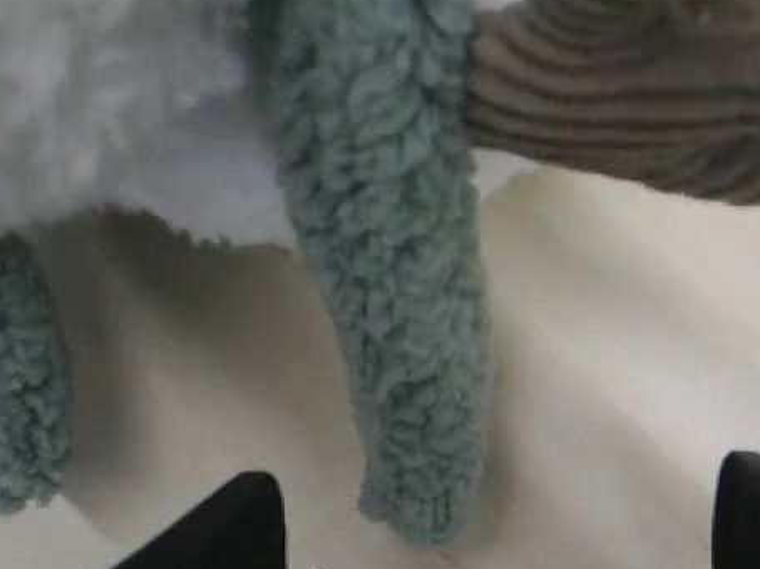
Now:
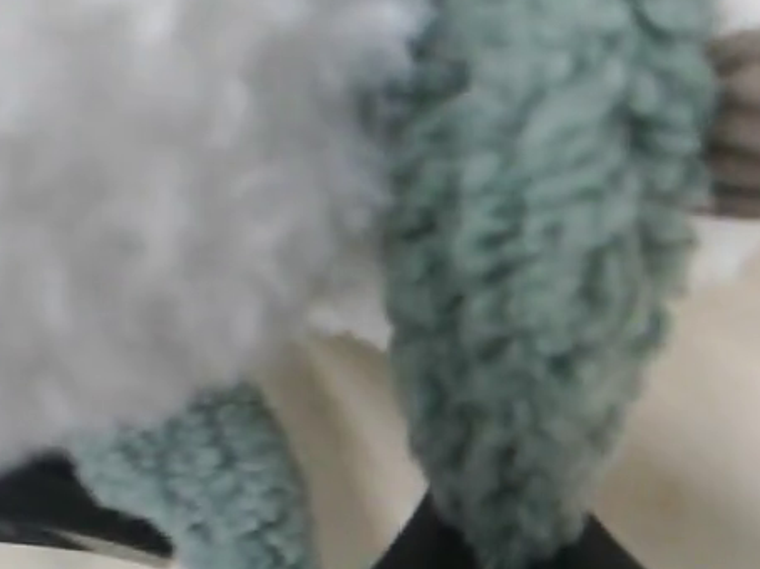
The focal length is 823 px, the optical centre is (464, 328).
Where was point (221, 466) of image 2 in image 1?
out of view
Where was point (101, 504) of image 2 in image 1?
out of view
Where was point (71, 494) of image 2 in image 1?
out of view
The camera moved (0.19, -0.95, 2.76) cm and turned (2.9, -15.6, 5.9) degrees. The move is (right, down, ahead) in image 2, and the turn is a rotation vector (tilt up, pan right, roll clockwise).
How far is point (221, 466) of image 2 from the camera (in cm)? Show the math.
Same point in image 1: out of view, so can't triangulate
Estimated depth ≈ 15.3 cm
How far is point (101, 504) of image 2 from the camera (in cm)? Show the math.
Same point in image 1: out of view, so can't triangulate
Estimated depth ≈ 15.5 cm
